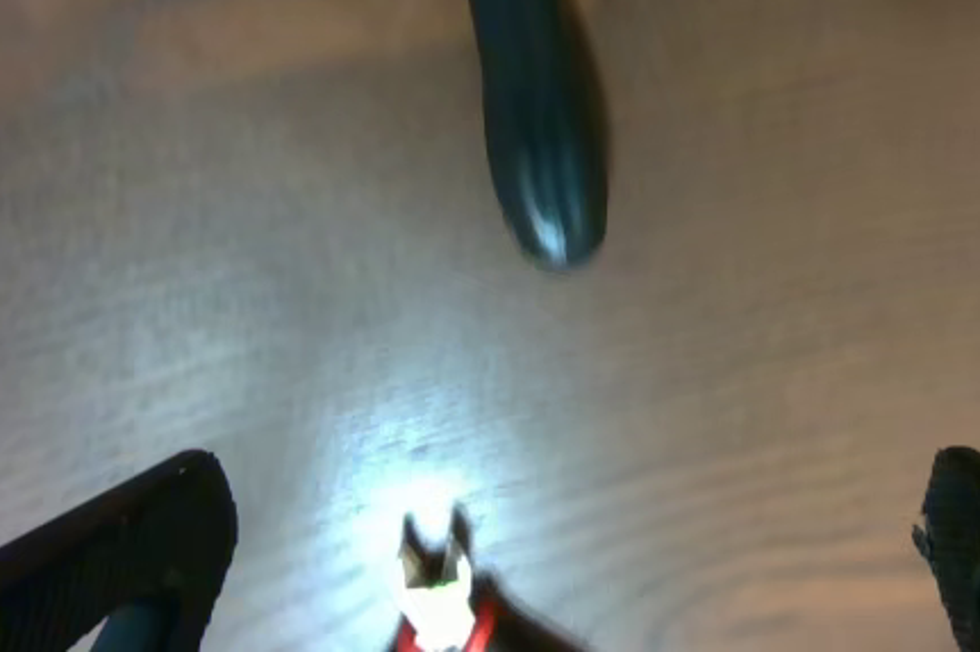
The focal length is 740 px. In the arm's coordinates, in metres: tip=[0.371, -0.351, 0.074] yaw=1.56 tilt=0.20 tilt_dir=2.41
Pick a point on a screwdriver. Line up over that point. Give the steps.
Screwdriver: at (542, 94)
Spot straight below the gripper: (518, 291)
Gap right in the picture: about 0.004 m
Gap up in the picture: about 0.048 m
Picture right, in the arm's axes = (cos(yaw), sin(yaw)) = (cos(1.56), sin(1.56)) = (0.011, 1.000)
Picture up, in the arm's axes = (-sin(yaw), cos(yaw)) = (-1.000, 0.011)
Move = gap right * picture right + gap up * picture up = 0.004 * (0.011, 1.000) + 0.048 * (-1.000, 0.011) = (-0.048, 0.005) m
Goal = tip + move = (0.371, -0.351) + (-0.048, 0.005) = (0.323, -0.346) m
Length of the move = sqrt((-0.048)^2 + 0.005^2) = 0.048 m
Already lined up (within 0.02 m)? 0.048 >= 0.02, so no
